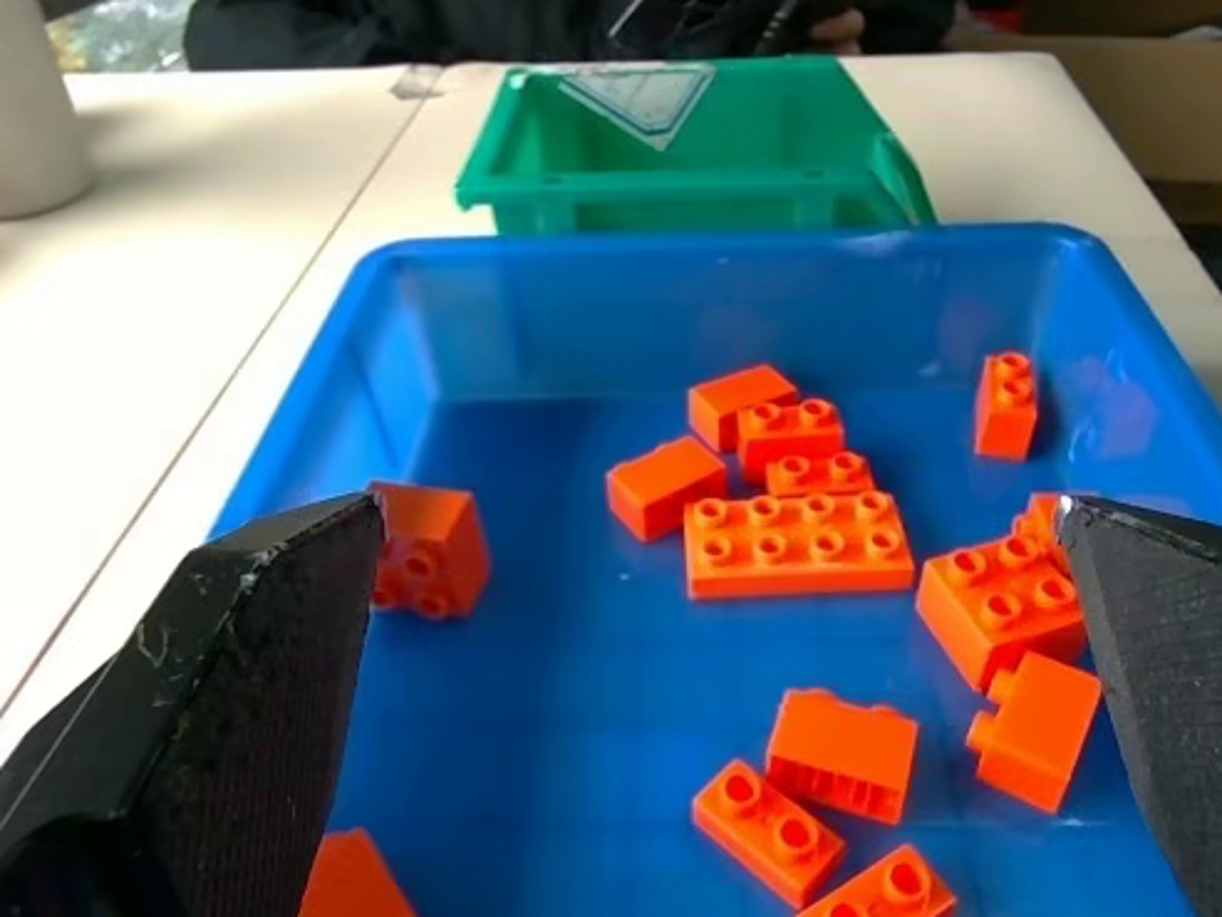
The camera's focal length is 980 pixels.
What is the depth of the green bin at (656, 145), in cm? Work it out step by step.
Actual size ≈ 16.6 cm
Edges: (473, 149), (897, 141)
Apparent size = √((897 − 473)² + (149 − 141)²) = 424 px
Distance = focal length × actual size ÷ apparent size = 980 × 16.6 ÷ 424 = 38.4 cm
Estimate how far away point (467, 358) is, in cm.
33.6
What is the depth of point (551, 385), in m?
0.340
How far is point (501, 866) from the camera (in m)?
0.209
